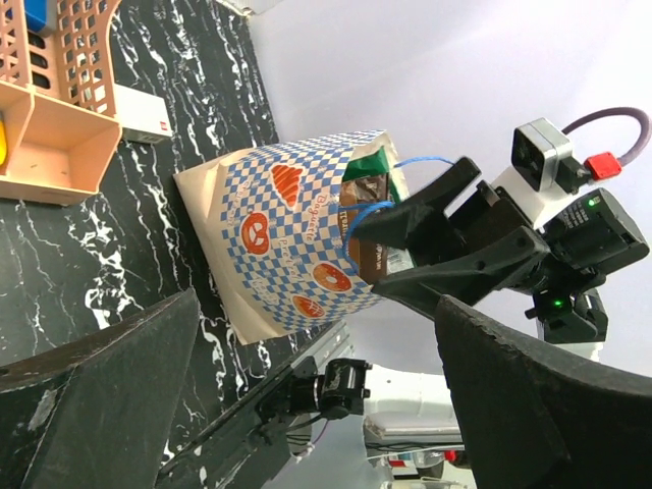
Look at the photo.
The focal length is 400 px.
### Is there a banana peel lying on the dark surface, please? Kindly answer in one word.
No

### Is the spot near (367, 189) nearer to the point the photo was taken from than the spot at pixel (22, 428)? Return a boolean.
false

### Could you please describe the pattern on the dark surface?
The dark surface has white, marble-like veins running across it.

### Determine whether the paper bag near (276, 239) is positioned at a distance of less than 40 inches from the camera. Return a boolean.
true

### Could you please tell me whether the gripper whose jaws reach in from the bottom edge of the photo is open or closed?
The gripper is open, with a wide gap between its two jaws.

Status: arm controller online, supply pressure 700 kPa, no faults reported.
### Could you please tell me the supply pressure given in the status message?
700 kPa

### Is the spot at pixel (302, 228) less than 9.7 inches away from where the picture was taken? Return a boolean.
false

